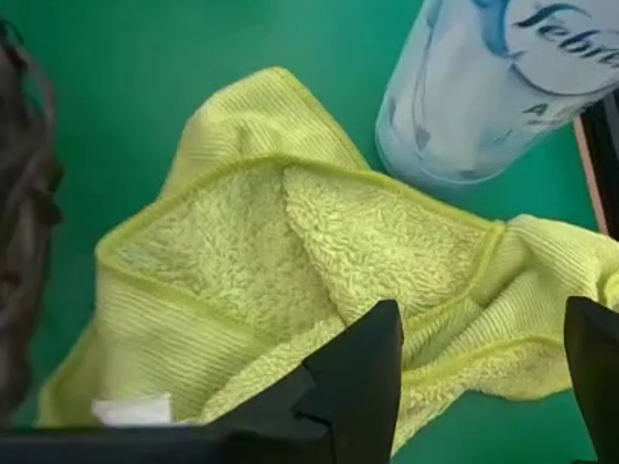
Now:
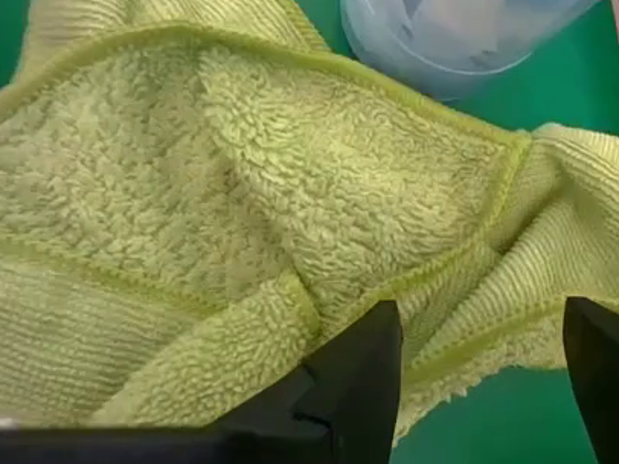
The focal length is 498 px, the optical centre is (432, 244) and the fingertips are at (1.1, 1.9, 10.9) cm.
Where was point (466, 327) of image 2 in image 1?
[455, 355]
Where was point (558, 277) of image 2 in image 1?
[524, 323]
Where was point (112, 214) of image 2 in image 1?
[221, 273]
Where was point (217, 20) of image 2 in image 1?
[297, 149]
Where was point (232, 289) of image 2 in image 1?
[293, 327]
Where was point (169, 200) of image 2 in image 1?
[256, 265]
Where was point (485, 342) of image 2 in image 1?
[467, 364]
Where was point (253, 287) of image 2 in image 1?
[309, 326]
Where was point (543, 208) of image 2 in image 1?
[515, 275]
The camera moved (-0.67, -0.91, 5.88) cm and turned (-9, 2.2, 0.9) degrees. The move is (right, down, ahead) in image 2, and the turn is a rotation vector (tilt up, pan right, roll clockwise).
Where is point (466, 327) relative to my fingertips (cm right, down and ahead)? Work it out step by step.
In image 1: (455, 355)
Lens distortion: small
With the camera's turn undone = (455, 355) rotated by (9, -2.2, -0.9) degrees = (437, 275)
Disparity in y = 275 - 327 = -52 px
Pixels from centre = 275 - 244 = 31 px
Depth = (focal length * move down - pixels from centre * move ahead) / disparity = (498 * (-0.91) - 31 * 5.88) / (-52) = (-453.18 - 182.28) / (-52) = -635.46 / (-52) = 12.2 cm
Right of the camera = (x - centre x) * depth / focal length = (466 - 432) * 12.2 / 498 = 0.8 cm
Down from the camera = (y - centre y) * depth / focal length = (327 - 244) * 12.2 / 498 = 2.0 cm
Offset = (right, down, depth) - fingertips = (0.8, 2.0, 12.2) - (1.1, 1.9, 10.9) = (-0.3, 0.1, 1.3) cm
Would closing now pinch that exact spot? maybe
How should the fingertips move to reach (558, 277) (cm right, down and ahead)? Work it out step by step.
In image 1: (524, 323)
Lens distortion: small
With the camera's turn undone = (524, 323) rotated by (9, -2.2, -0.9) degrees = (504, 243)
Disparity in x = 504 - 558 = -54 px
Pixels from centre = 504 - 432 = 72 px
Depth = (focal length * move right - pixels from centre * move ahead) / disparity = (498 * (-0.67) - 72 * 5.88) / (-54) = (-333.66 - 423.36) / (-54) = -757.02 / (-54) = 14.0 cm
Right of the camera = (x - centre x) * depth / focal length = (558 - 432) * 14.0 / 498 = 3.5 cm
Down from the camera = (y - centre y) * depth / focal length = (277 - 244) * 14.0 / 498 = 0.9 cm
Offset = (right, down, depth) - fingertips = (3.5, 0.9, 14.0) - (1.1, 1.9, 10.9) = (2.4, -1.0, 3.1) cm
Would closing now pinch that exact spot? no
